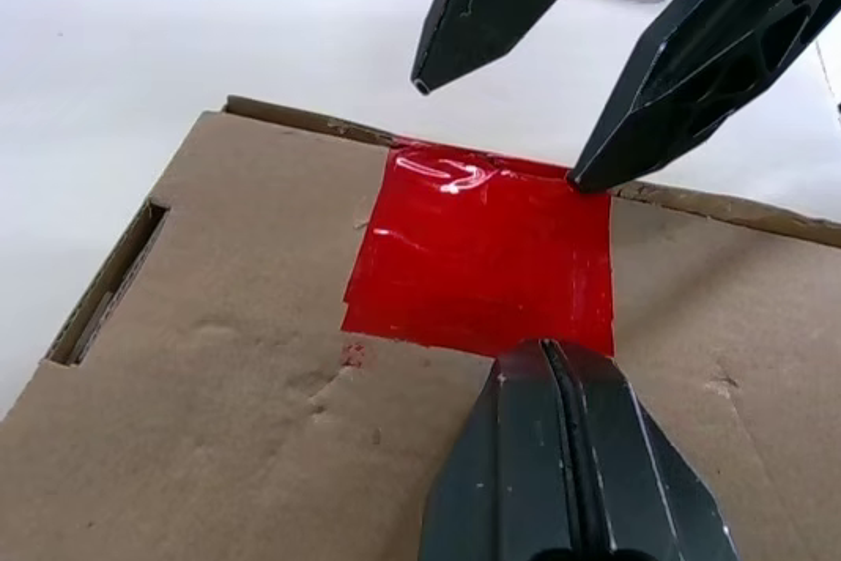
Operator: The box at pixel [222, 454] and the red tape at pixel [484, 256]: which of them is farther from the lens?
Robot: red tape
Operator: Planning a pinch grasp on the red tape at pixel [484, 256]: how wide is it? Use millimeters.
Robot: 46
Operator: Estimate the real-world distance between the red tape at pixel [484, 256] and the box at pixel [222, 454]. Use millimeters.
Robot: 55
